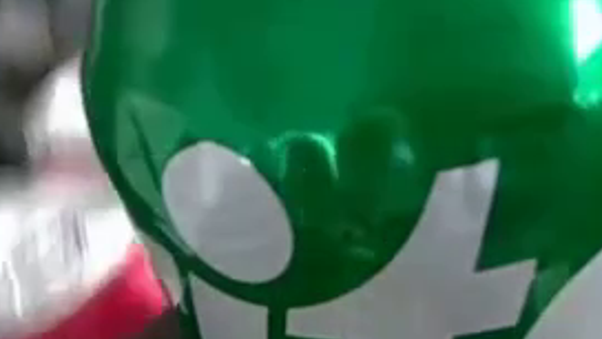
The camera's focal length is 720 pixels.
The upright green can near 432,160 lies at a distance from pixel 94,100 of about 3.4 cm.
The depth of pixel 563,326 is 5.9 cm.
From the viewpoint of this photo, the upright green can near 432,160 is 5.5 cm away.
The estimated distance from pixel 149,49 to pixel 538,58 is 3.3 cm.
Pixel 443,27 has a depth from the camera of 5.4 cm.
